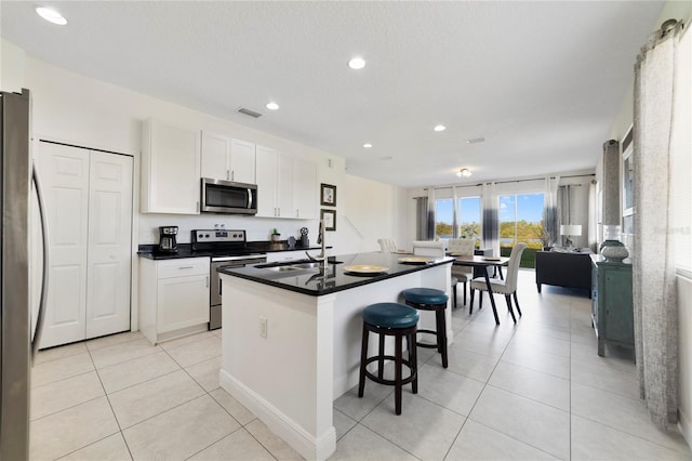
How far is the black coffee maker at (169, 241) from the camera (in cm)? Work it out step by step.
Opposite edges: (168, 225), (168, 253)
Physical size: about 30.8 cm
Size in the image = 253 - 225 = 28 px
Focal length: about 280 px
Distance = focal length * physical size / size in the image = 280 * 30.8 / 28 = 308.0 cm
